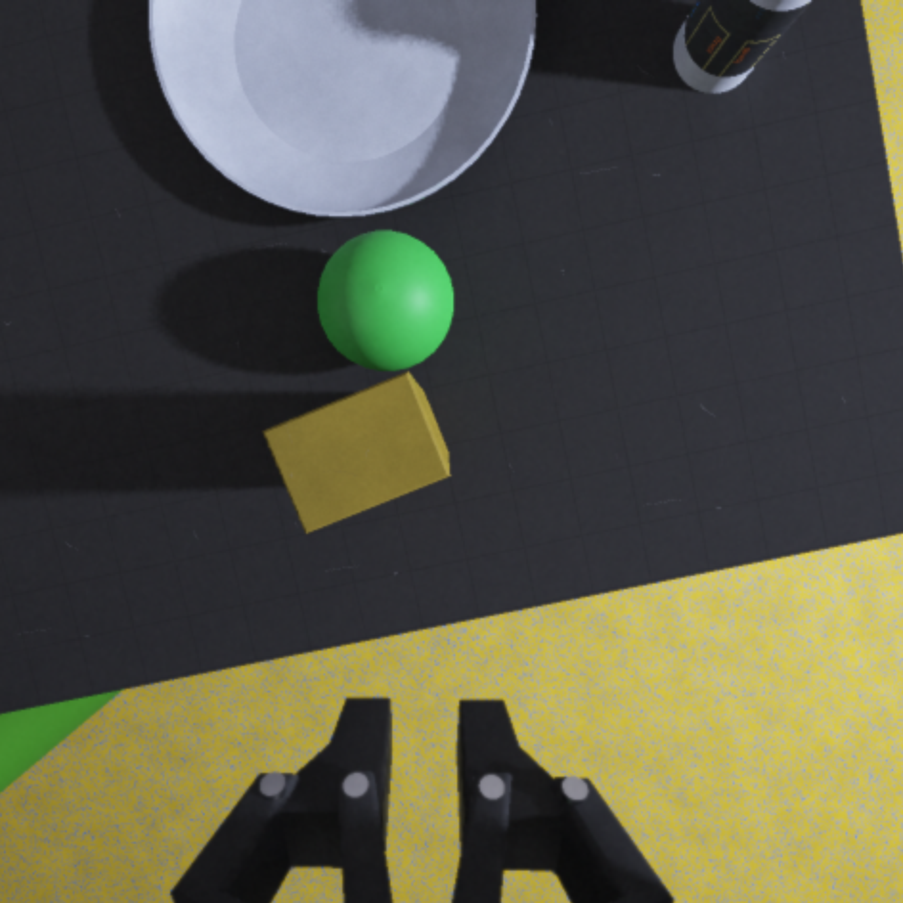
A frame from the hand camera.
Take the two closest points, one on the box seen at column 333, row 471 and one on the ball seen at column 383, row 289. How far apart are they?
about 1.2 centimeters
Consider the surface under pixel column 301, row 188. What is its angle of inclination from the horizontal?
about 27°
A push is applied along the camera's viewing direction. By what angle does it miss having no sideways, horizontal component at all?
about 3°
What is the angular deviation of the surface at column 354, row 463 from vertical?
about 90°
